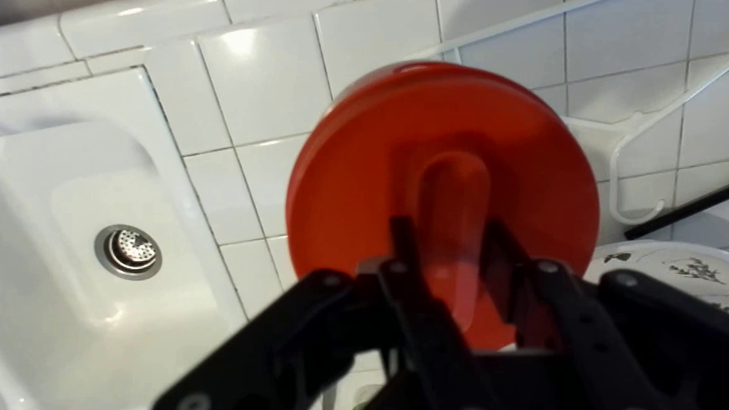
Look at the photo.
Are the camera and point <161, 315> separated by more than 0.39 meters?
Yep

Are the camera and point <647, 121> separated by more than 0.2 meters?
Yep

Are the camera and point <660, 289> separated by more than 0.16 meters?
Nope

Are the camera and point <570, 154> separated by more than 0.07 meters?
Yep

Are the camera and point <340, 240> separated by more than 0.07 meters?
Yep

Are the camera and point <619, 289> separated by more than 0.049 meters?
Yep

